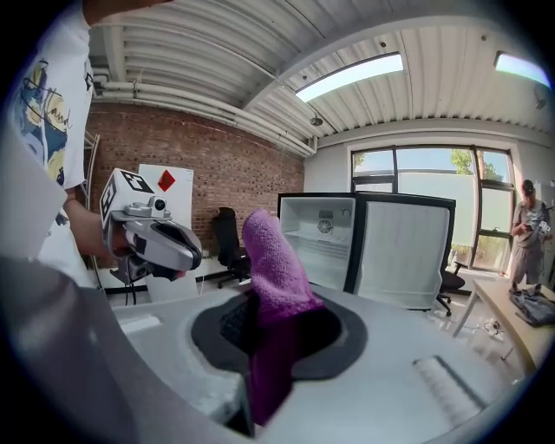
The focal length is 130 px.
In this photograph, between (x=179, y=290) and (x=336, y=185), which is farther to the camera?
(x=336, y=185)

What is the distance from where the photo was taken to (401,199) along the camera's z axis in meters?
0.32

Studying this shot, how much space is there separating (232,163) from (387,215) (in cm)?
205.4

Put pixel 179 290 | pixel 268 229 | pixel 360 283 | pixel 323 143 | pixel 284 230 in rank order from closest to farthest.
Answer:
1. pixel 268 229
2. pixel 360 283
3. pixel 284 230
4. pixel 179 290
5. pixel 323 143

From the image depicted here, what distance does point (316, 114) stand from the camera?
1608mm

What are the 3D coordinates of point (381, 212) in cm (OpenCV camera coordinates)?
(32.5, -2.2, 35.4)

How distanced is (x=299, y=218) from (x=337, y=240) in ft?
0.99

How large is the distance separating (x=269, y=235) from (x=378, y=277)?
1.501ft

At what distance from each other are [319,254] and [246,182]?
1.75 metres

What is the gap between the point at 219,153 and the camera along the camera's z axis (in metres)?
1.71

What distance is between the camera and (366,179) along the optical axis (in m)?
2.29

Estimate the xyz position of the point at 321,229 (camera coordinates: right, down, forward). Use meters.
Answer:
(0.231, 0.053, 0.708)

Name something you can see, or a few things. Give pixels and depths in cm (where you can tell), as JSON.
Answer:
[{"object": "fridge", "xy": [326, 238], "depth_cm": 57.5}, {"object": "cloth", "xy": [273, 270]}]

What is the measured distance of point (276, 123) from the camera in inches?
81.97

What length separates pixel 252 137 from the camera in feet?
6.68

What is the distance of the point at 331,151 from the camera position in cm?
255.1

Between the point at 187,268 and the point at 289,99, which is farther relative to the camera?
the point at 289,99

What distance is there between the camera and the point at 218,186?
1768 mm
